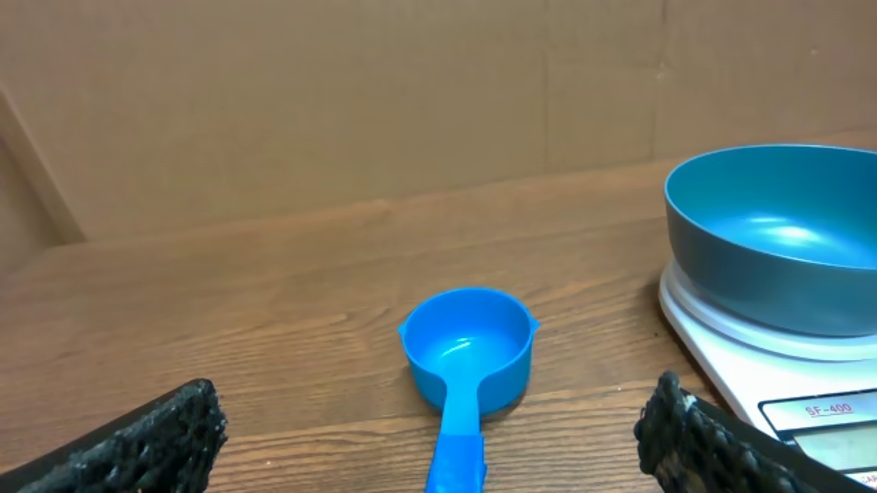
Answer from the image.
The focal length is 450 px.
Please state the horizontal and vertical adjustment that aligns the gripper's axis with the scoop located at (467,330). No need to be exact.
The alignment correction needed for the scoop located at (467,330) in the end effector's frame is 2 cm to the right and 13 cm down.
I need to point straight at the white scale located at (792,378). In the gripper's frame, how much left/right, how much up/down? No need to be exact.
The in-plane displacement from the gripper axis to the white scale located at (792,378) amounts to 20 cm to the right and 11 cm down.
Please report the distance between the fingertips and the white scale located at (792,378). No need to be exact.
Something like 26 cm.
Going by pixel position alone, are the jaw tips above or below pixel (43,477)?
In the frame, the jaw tips are above pixel (43,477).
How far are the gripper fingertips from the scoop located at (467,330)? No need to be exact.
The fingertips are 24 cm from the scoop located at (467,330).
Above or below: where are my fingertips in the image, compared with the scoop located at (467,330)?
The fingertips appear below the scoop located at (467,330) in the image.
